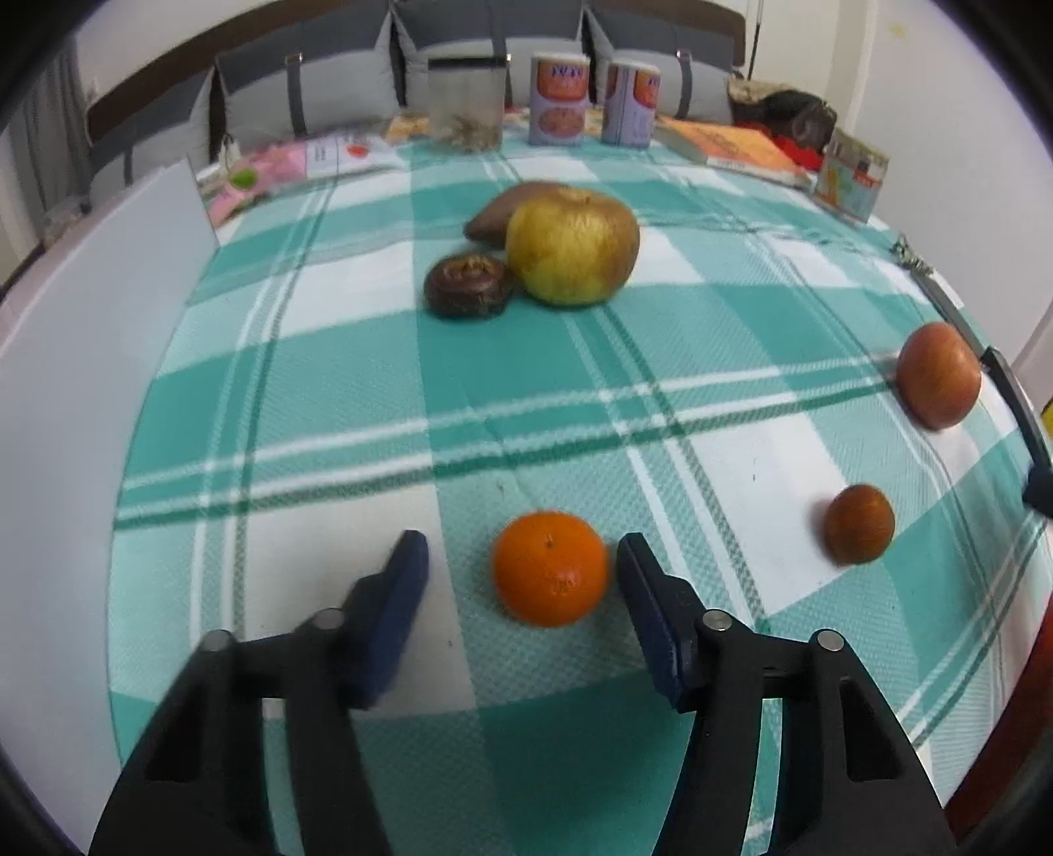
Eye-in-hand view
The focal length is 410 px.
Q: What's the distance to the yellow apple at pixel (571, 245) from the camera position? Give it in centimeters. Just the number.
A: 16.2
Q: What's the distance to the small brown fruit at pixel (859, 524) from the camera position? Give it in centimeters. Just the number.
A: 10.6
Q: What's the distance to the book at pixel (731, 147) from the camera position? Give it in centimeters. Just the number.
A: 39.6
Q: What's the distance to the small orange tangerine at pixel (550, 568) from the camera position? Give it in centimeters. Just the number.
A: 9.9
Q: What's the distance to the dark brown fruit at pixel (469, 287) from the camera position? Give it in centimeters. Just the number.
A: 17.7
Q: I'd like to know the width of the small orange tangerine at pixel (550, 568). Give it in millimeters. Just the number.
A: 32
